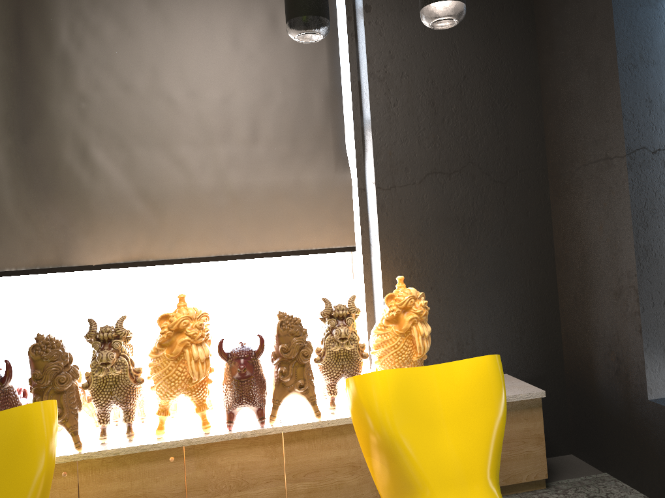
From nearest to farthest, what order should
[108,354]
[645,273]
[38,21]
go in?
[108,354], [645,273], [38,21]

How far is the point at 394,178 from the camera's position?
10.9 ft

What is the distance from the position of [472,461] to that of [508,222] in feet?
5.48

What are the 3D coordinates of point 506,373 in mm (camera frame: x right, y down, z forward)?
(1026, 735, 3475)

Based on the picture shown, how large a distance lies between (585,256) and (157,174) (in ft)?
8.06

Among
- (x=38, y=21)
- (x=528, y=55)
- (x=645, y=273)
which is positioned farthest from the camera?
(x=528, y=55)

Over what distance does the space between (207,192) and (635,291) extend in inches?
91.7

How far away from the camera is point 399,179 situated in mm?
3328

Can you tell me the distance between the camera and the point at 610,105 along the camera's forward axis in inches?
115

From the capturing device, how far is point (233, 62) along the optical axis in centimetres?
334

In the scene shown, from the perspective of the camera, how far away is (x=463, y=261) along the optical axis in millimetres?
3414

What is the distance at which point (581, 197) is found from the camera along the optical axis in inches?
127

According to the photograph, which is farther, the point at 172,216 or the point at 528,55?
the point at 528,55

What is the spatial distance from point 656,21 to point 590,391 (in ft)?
6.67

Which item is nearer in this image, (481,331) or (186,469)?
(186,469)

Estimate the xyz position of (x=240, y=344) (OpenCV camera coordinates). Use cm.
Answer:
(-44, 45, 278)

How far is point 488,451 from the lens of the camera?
2.23 meters

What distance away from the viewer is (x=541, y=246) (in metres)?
3.52

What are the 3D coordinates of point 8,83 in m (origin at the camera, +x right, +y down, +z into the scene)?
(-1.78, -0.91, 3.11)

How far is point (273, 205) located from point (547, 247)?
1.68 meters

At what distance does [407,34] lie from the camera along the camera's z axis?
10.9ft

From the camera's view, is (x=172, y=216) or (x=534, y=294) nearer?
(x=172, y=216)

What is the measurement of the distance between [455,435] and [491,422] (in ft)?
0.48
